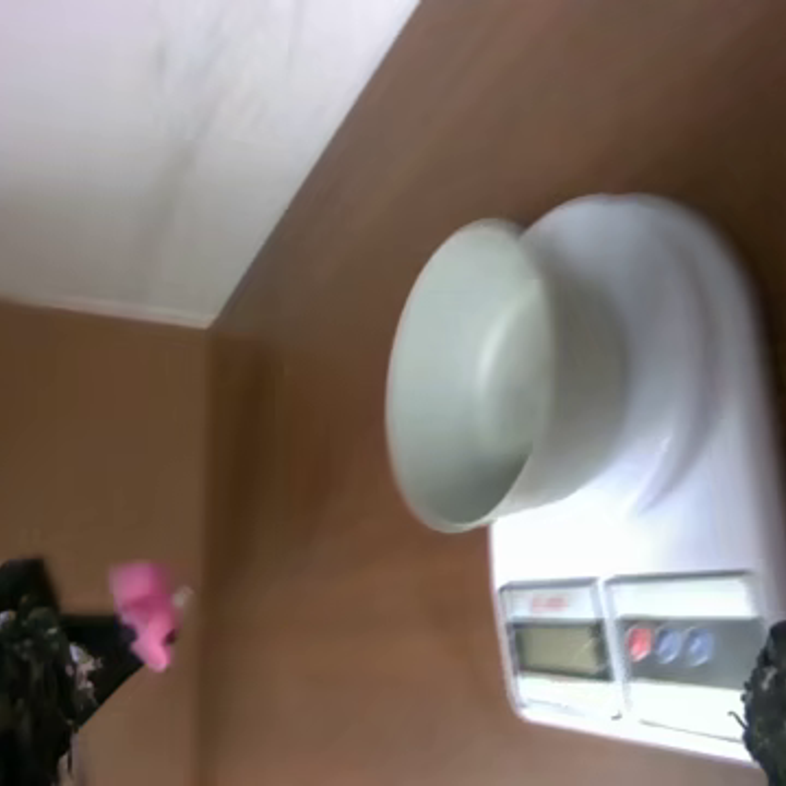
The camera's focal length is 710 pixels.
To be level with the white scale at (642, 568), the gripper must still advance 5.7 in.
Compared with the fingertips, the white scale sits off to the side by 3.3 in to the right.
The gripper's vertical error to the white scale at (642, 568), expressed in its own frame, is 4.0 in down.
